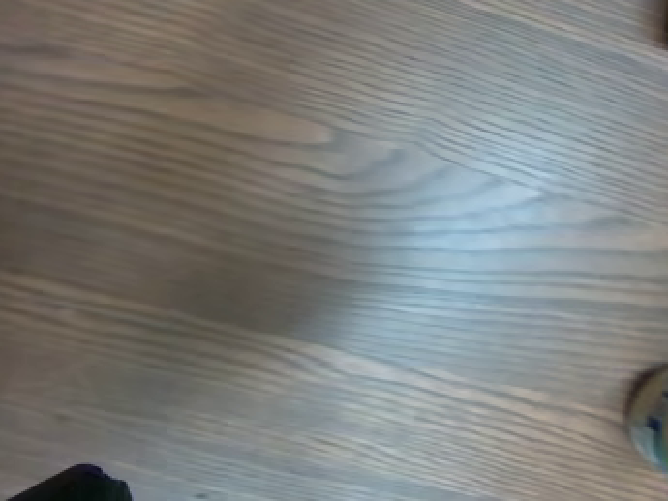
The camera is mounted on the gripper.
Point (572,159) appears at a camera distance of 36 centimeters.
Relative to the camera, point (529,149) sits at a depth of 36 centimeters.
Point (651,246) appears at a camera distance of 37 centimeters.
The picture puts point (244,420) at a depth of 37 centimeters.
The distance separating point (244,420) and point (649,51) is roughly 32 centimeters.
